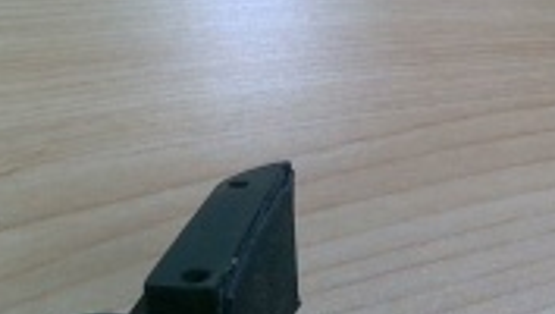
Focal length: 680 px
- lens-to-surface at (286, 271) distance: 9.8 centimeters
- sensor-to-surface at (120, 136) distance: 15.3 centimeters
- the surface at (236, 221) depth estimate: 8.3 centimeters
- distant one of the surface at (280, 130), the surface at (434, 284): the surface at (280, 130)
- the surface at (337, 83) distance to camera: 17.2 centimeters
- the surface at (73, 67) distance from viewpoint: 16.7 centimeters
